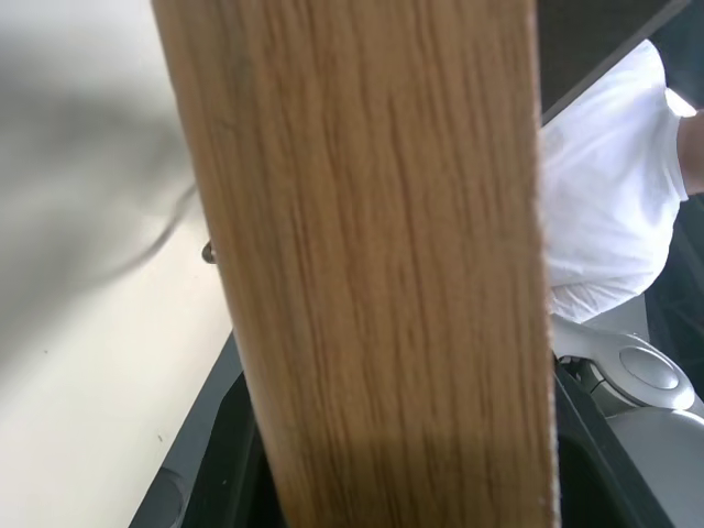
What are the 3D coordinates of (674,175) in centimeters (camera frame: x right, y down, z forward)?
(59.3, -16.6, 78.6)

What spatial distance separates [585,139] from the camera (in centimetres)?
78.1

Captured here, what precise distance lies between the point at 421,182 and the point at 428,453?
0.035 meters

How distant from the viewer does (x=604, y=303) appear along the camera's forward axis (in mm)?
855

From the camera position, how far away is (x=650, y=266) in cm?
83.2

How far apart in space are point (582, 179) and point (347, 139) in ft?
2.834

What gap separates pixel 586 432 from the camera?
66 millimetres

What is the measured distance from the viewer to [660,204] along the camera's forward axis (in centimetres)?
80.5

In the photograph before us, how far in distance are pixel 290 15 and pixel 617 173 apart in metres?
0.900

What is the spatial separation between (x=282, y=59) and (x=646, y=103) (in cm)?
95.2

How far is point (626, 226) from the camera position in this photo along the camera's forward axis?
80.4 cm

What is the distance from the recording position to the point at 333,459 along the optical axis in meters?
0.057

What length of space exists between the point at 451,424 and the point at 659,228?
959 mm

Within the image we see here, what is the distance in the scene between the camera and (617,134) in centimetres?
78.1

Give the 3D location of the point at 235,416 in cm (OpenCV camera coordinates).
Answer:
(-1.9, 2.4, 7.0)

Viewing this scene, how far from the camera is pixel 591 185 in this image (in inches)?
31.20

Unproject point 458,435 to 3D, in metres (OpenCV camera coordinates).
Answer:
(0.014, 0.022, 0.056)

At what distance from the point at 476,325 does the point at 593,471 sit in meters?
0.030
